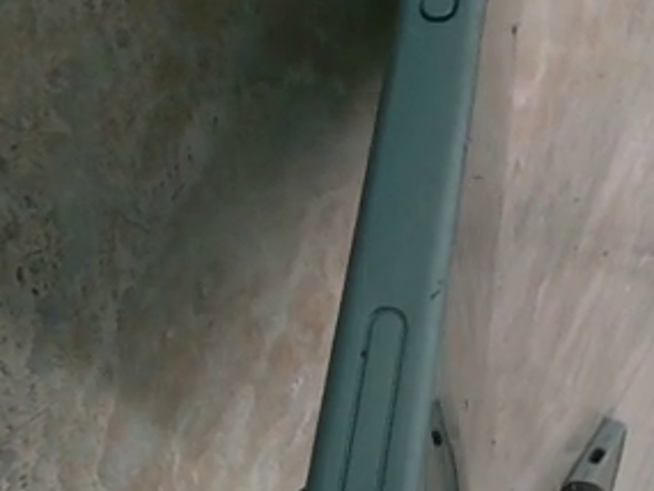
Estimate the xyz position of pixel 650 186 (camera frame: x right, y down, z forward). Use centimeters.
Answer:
(12.7, -2.3, 34.1)

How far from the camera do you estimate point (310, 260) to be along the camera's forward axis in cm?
14.7

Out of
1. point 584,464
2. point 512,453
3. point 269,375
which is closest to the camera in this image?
point 269,375

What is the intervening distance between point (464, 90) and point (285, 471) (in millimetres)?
103

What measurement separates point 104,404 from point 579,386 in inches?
10.73

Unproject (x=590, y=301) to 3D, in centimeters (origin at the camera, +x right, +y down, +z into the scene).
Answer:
(9.7, 2.1, 32.1)

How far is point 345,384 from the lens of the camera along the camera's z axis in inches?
2.77

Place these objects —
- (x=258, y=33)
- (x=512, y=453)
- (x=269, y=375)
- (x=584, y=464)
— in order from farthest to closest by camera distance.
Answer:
1. (x=584, y=464)
2. (x=512, y=453)
3. (x=269, y=375)
4. (x=258, y=33)

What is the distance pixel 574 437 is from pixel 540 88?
8.58 inches

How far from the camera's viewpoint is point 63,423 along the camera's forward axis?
4.41 inches

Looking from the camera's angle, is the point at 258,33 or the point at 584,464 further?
the point at 584,464

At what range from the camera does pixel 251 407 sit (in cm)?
14.7

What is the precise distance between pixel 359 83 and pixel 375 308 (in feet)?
0.246

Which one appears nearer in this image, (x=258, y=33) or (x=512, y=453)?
(x=258, y=33)

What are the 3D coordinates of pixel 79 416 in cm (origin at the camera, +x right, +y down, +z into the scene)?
(-3.0, 2.1, 11.4)

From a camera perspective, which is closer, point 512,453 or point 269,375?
point 269,375

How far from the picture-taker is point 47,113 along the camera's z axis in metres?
0.094

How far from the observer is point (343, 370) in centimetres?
7.1

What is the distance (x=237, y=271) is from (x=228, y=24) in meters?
0.036

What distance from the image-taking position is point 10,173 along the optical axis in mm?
93

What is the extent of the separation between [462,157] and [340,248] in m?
0.078

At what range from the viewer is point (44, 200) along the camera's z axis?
0.098 meters

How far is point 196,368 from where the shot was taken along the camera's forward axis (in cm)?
13.1
